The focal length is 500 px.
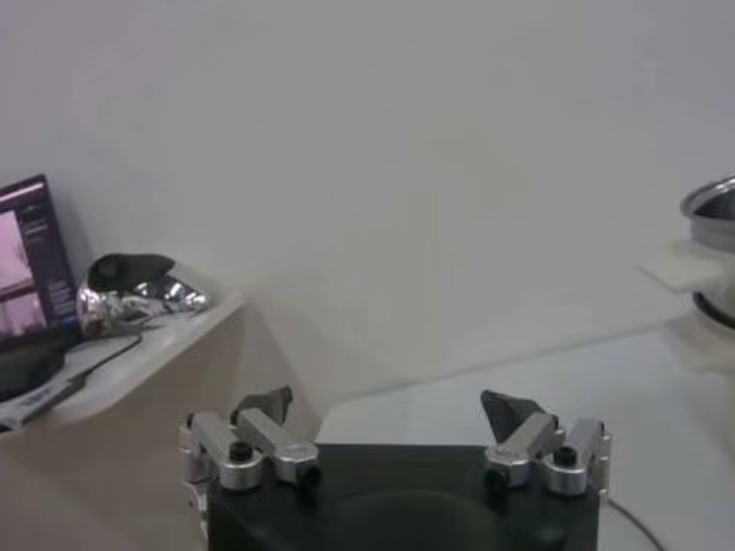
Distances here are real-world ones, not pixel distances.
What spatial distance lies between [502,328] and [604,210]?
204 millimetres

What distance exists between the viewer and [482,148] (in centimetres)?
64.6

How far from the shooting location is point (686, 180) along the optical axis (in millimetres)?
616

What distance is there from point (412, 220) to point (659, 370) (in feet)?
1.150

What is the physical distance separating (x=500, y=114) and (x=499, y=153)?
0.159ft

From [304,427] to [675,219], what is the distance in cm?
60.0

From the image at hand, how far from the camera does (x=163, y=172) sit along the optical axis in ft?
2.397

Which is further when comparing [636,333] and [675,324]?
[636,333]

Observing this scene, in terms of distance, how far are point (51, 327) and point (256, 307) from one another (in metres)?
0.320

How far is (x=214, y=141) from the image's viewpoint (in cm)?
70.8

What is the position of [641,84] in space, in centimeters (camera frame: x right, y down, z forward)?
(33.6, -23.4, 60.5)

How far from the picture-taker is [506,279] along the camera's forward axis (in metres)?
0.673

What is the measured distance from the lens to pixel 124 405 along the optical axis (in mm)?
820

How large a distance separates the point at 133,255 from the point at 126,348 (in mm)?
191

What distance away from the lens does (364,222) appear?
0.692 metres

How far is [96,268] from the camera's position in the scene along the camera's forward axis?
2.293ft

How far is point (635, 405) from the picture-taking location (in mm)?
515

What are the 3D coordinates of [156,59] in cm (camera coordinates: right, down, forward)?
(-29.9, -30.6, 70.0)

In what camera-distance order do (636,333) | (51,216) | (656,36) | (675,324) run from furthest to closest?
(51,216) → (636,333) → (656,36) → (675,324)

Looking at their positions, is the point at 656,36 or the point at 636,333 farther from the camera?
the point at 636,333

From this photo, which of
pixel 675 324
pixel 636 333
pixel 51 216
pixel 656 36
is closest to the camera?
pixel 675 324

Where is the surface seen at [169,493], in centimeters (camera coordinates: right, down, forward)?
(-34.1, 37.5, 84.1)
